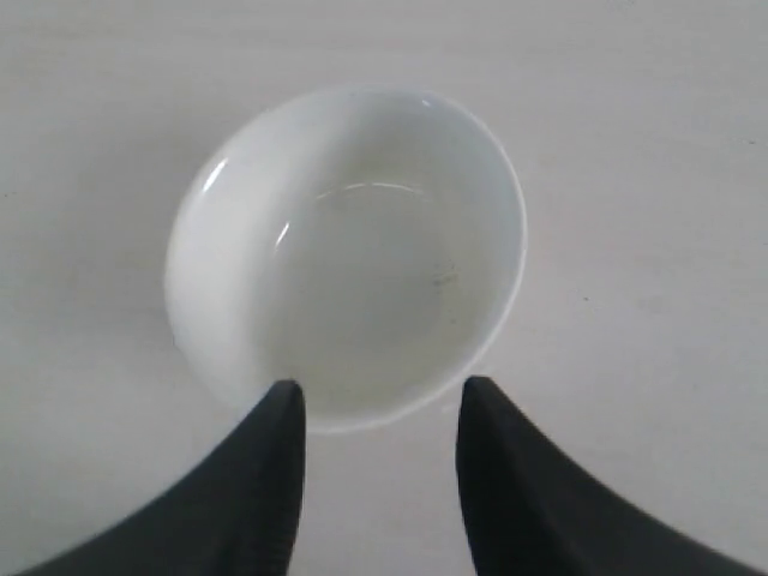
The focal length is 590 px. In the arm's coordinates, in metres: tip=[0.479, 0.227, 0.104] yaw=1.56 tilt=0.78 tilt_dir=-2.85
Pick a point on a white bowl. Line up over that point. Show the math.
White bowl: at (348, 246)
Where the gripper would land: (455, 457)
Offset right in the image ≈ -0.045 m
Offset up in the image ≈ 0.089 m
Image right, in the arm's axes = (cos(yaw), sin(yaw)) = (cos(1.56), sin(1.56)) = (0.011, 1.000)
Image up, in the arm's axes = (-sin(yaw), cos(yaw)) = (-1.000, 0.011)
Move = offset right × image right + offset up × image up = -0.045 × (0.011, 1.000) + 0.089 × (-1.000, 0.011) = (-0.089, -0.044) m
Target = tip + move = (0.479, 0.227) + (-0.089, -0.044) = (0.390, 0.183) m
Length of the move = √((-0.089)² + (-0.044)²) = 0.099 m
Lined up already (within 0.02 m)? 0.099 ≥ 0.02, so no
